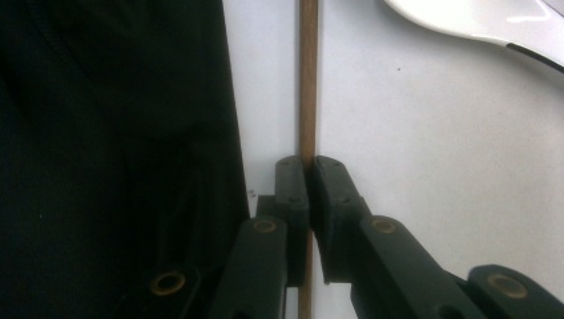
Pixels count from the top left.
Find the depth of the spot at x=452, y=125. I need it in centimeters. 11.1
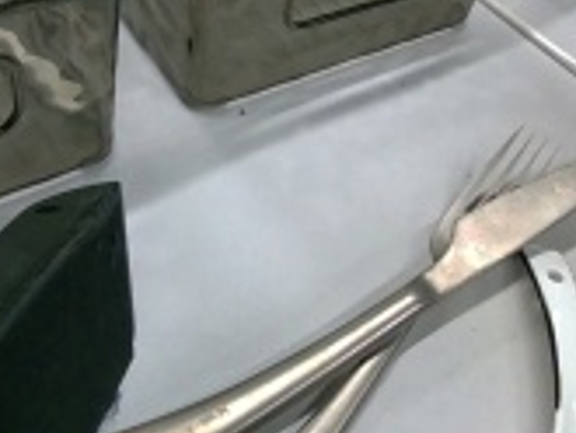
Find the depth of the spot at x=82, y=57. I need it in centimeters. 22.1
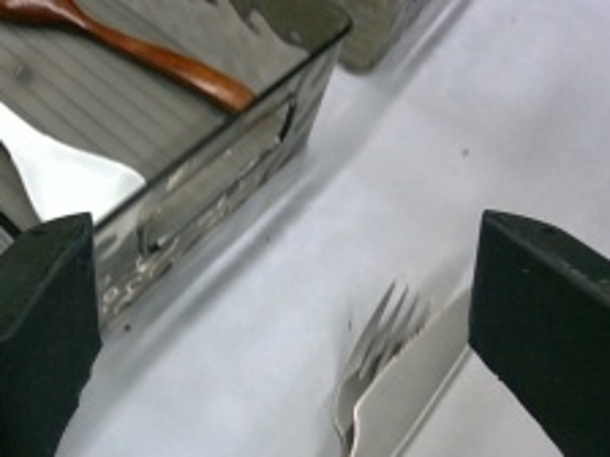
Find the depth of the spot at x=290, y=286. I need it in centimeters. 25.4
